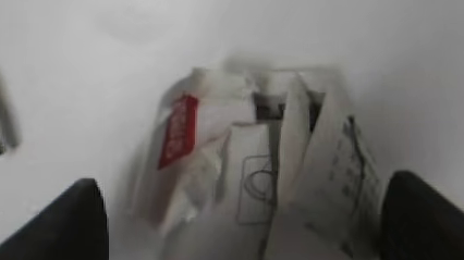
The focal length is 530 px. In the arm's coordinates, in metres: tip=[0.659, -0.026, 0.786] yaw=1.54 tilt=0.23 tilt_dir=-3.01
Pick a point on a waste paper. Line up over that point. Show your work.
Waste paper: at (265, 194)
Spot straight below the gripper: (245, 219)
Offset right in the image ≈ 0.005 m
Offset up in the image ≈ 0.009 m
Image right, in the arm's axes = (cos(yaw), sin(yaw)) = (cos(1.54), sin(1.54)) = (0.031, 1.000)
Image up, in the arm's axes = (-sin(yaw), cos(yaw)) = (-1.000, 0.031)
Move = offset right × image right + offset up × image up = 0.005 × (0.031, 1.000) + 0.009 × (-1.000, 0.031) = (-0.009, 0.005) m
New position = tip + move = (0.659, -0.026) + (-0.009, 0.005) = (0.650, -0.021) m
Distance to move = √((-0.009)² + 0.005²) = 0.010 m
Already lined up (within 0.02 m)? 0.010 < 0.02, so yes
